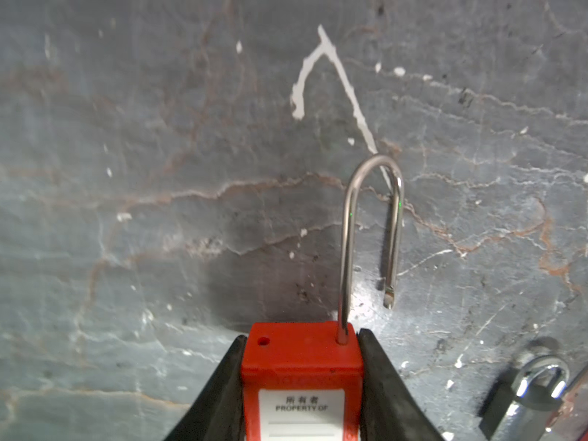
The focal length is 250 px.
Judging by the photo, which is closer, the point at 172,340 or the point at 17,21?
the point at 17,21

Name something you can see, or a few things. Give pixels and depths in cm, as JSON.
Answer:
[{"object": "red padlock", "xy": [301, 381], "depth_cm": 8.0}]

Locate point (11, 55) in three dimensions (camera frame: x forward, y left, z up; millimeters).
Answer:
(71, 80, 44)

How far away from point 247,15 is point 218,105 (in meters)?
0.03

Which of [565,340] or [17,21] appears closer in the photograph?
[17,21]

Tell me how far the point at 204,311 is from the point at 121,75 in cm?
8.2

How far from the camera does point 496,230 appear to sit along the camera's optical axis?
9.8 centimetres

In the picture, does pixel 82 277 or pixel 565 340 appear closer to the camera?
pixel 82 277

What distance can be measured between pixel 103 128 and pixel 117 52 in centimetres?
2.1

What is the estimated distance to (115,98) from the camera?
0.249 feet

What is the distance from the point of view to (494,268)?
4.12 inches

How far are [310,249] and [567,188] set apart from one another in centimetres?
10.6

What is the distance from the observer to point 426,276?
10.4cm

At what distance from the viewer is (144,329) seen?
4.09 inches

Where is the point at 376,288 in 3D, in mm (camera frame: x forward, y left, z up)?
(104, -35, -26)

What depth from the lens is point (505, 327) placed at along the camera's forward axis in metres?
0.12

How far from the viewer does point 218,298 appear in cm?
10.1

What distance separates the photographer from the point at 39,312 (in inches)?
3.88
